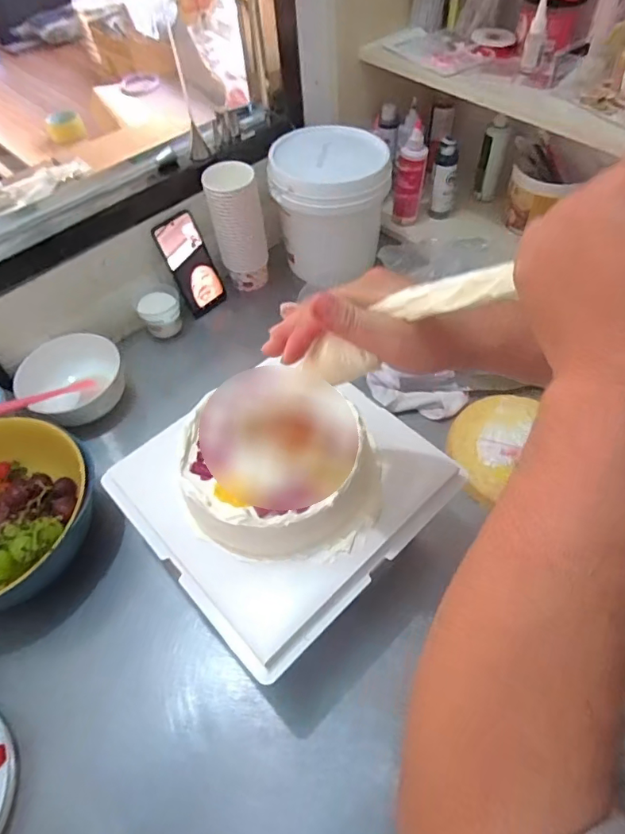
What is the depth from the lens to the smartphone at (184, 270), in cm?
86.3
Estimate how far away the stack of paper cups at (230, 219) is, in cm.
87.2
